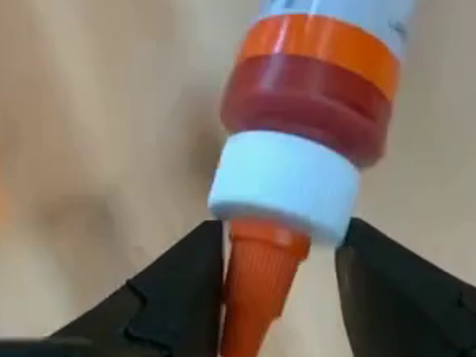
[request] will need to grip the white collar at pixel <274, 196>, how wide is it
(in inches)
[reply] 0.6 inches
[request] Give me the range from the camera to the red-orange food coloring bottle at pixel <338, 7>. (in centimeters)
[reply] 9.6 centimeters
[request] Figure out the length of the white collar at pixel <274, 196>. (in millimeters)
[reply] 25 millimeters
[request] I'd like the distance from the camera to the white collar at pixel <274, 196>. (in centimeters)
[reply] 8.9 centimeters
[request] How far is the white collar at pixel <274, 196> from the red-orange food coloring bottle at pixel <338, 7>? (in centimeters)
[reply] 3.7 centimeters
